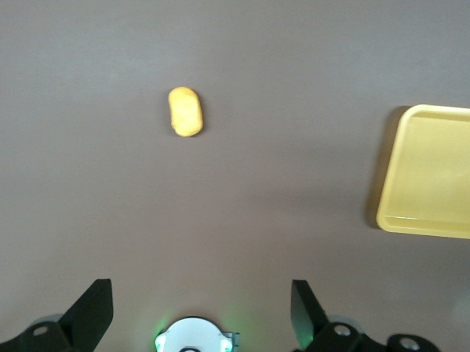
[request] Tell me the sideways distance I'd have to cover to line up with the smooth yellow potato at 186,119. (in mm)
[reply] Left by 55mm
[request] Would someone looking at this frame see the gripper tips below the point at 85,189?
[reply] Yes
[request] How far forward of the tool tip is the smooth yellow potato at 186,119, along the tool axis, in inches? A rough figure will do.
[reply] 16in
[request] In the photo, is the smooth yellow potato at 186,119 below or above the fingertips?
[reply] Above
